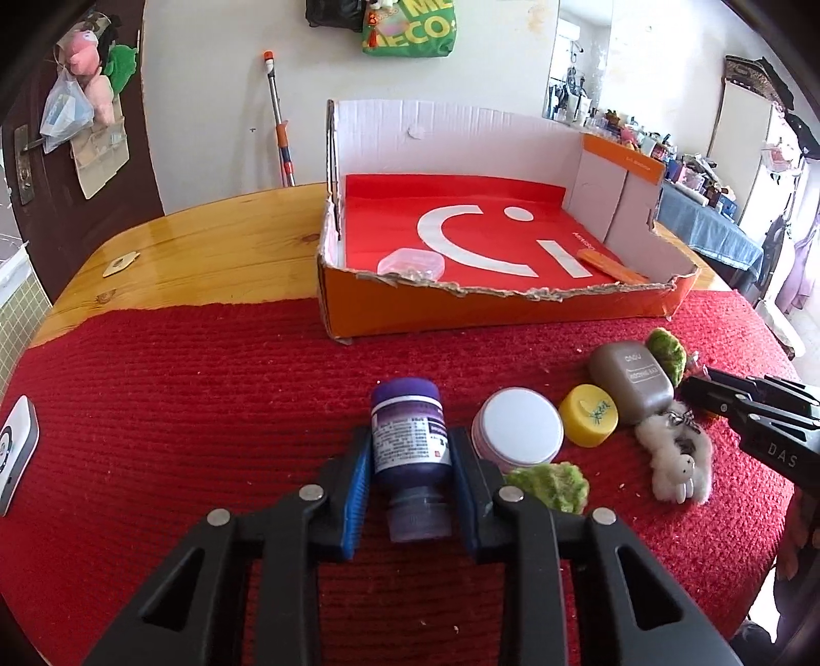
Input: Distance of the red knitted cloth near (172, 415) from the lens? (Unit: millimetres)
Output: approximately 122 millimetres
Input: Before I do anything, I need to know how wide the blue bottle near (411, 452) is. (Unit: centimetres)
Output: approximately 2.5 centimetres
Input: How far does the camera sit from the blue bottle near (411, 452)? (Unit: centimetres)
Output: approximately 9.8 centimetres
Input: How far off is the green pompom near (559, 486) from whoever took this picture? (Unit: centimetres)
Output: approximately 9.2 centimetres
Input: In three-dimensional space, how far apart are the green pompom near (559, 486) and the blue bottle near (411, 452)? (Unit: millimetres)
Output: approximately 52 millimetres
